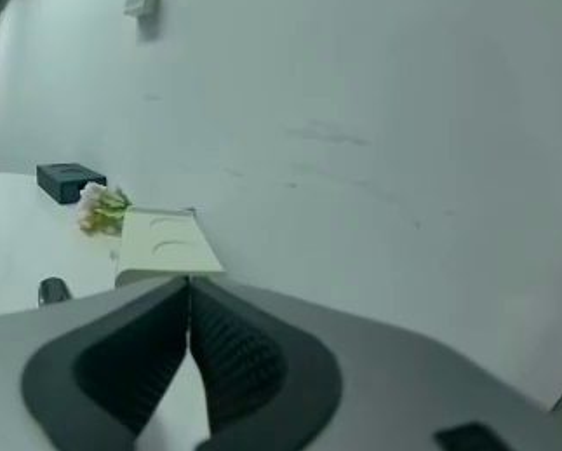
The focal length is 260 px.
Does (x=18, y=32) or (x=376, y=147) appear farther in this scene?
(x=18, y=32)

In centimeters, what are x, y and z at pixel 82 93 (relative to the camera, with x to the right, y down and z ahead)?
(-68.4, -44.0, 66.0)

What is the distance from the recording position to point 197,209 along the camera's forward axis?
56.4 centimetres

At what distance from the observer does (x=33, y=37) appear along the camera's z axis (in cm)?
79.2

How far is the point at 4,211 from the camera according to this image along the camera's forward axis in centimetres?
46.8

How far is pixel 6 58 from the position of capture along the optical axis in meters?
1.113

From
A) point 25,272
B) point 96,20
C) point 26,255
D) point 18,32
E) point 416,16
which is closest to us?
point 416,16

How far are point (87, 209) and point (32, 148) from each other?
42.69 inches

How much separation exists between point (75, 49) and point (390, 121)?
107.7 centimetres

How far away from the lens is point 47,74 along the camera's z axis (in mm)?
767

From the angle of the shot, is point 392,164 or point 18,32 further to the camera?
point 18,32

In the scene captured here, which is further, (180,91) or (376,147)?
(180,91)

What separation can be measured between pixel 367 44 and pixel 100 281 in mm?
585

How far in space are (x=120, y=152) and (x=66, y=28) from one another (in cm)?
71.4

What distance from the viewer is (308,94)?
40.4 centimetres

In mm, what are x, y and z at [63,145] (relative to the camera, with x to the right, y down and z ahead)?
(-875, -284, 793)

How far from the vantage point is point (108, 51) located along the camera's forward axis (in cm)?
55.9

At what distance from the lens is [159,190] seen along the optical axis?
599 mm

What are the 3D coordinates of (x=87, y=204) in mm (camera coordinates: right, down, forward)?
(-448, -26, 516)

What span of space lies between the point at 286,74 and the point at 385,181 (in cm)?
23.5

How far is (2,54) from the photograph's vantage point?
116.4 cm

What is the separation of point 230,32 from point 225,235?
41.7 centimetres

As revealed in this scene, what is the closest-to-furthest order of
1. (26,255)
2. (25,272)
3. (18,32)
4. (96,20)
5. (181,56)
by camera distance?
(25,272)
(26,255)
(181,56)
(96,20)
(18,32)
